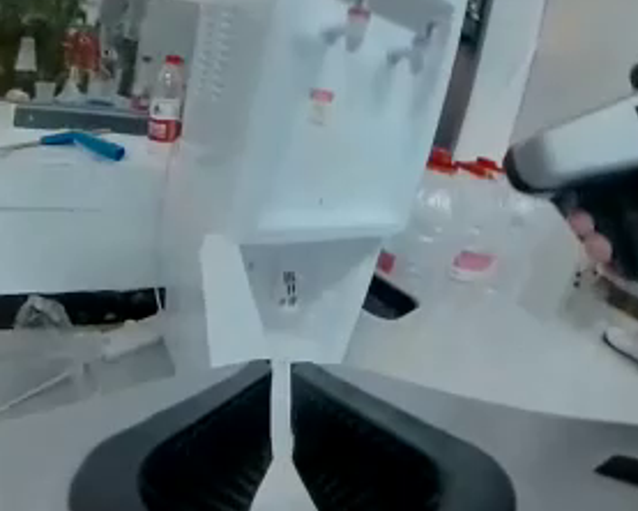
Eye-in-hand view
Of the two, the spot at (563, 203) and the dispenser located at (344, 72), which one is farther back?
dispenser located at (344, 72)
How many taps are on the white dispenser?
There are two taps on the dispenser.
From this vantage point, how far off is the spot at (459, 378) in mm?
868
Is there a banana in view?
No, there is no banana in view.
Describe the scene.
A white dispenser with taps stands in front of a dark gripper. Clear plastic bottles are to its right, and a small bottle and a blue-handled object rest on a white surface to its left. Part of a hand and a white and black device show at the right edge.
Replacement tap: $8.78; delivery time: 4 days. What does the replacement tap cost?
$8.78
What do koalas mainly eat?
Koalas mainly eat eucalyptus leaves.
Along the viewing direction, how far away is the spot at (385, 284) in mm?
860
